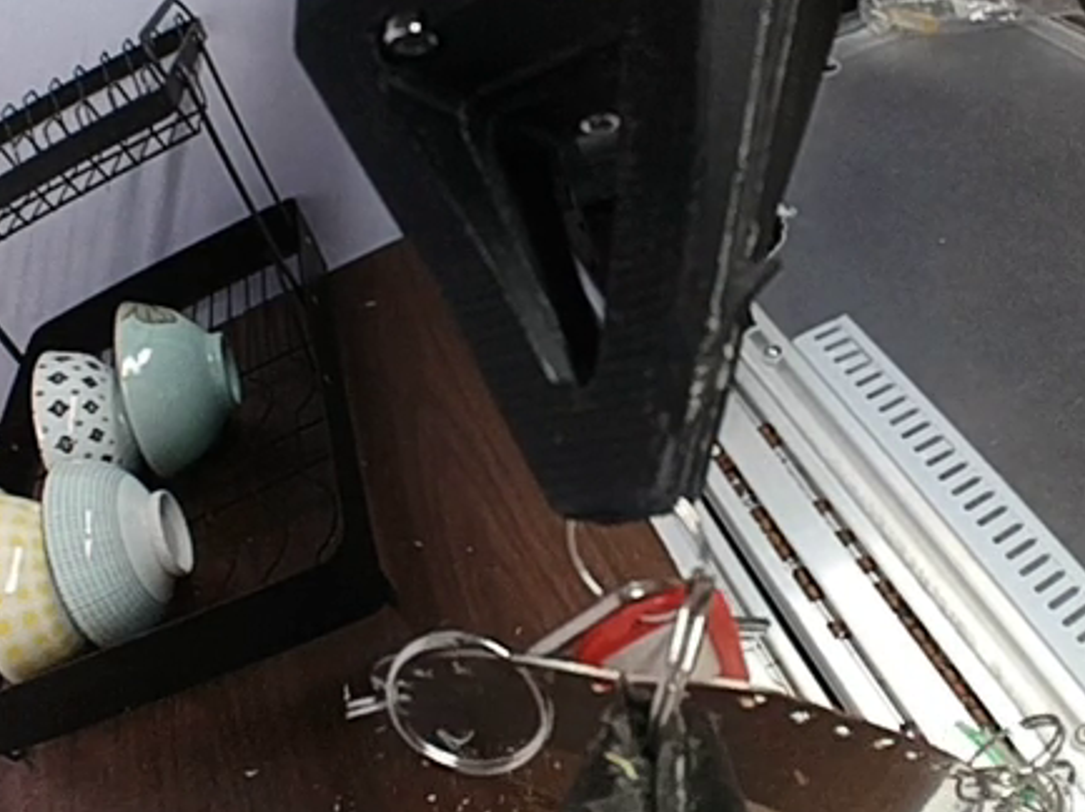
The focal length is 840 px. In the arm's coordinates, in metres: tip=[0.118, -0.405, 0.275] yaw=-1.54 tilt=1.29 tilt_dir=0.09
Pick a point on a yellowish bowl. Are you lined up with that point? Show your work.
Yellowish bowl: at (18, 615)
Where the gripper would land if it went straight down: below the picture
Error right in the picture: about -0.378 m
Error up in the picture: about 0.108 m
Picture right, in the arm's axes = (cos(yaw), sin(yaw)) = (cos(-1.54), sin(-1.54)) = (0.031, -1.000)
Picture up, in the arm's axes = (-sin(yaw), cos(yaw)) = (1.000, 0.031)
Move = error right * picture right + error up * picture up = -0.378 * (0.031, -1.000) + 0.108 * (1.000, 0.031) = (0.096, 0.381) m
Goal = tip + move = (0.118, -0.405) + (0.096, 0.381) = (0.214, -0.024) m
Length of the move = sqrt(0.096^2 + 0.381^2) = 0.393 m
Lined up (within 0.02 m)? 0.393 >= 0.02, so no
